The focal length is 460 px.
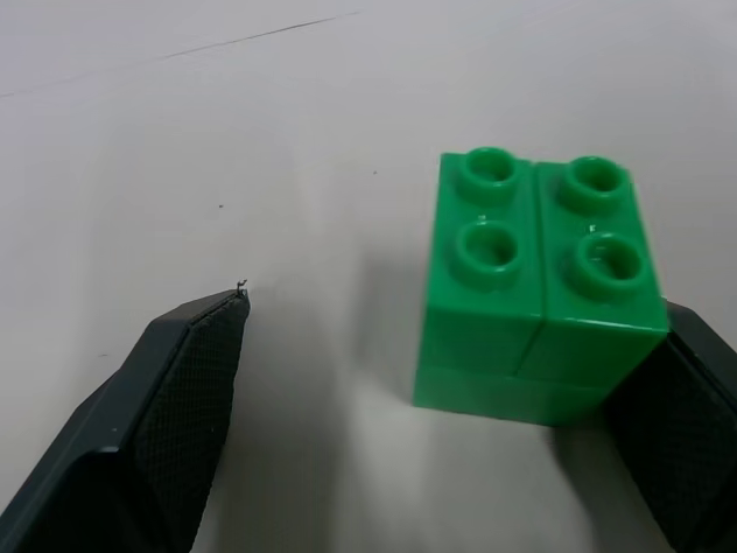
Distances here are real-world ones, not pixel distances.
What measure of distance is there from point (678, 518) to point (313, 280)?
0.082 metres

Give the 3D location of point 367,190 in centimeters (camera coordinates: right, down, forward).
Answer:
(0.0, -2.4, 13.0)

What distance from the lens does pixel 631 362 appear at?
0.223 feet

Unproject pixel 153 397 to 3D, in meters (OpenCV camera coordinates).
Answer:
(-0.028, 0.016, 0.059)

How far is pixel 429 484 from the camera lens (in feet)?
0.275

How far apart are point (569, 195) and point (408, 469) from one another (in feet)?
0.186

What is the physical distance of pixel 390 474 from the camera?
3.34 inches

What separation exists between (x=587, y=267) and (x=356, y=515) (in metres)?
0.057

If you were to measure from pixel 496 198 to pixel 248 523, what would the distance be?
0.070m

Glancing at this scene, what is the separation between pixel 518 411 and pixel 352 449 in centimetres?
3.2

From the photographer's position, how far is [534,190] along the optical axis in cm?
7.9

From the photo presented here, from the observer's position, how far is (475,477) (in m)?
0.084

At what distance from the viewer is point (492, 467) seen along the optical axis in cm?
8.5

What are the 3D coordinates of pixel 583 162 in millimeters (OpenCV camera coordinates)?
(37, -20, 78)

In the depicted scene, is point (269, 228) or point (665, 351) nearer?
point (665, 351)

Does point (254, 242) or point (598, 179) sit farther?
point (254, 242)

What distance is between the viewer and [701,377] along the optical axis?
65 millimetres

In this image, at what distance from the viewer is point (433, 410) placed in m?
0.092

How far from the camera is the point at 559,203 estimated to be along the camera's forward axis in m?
0.077
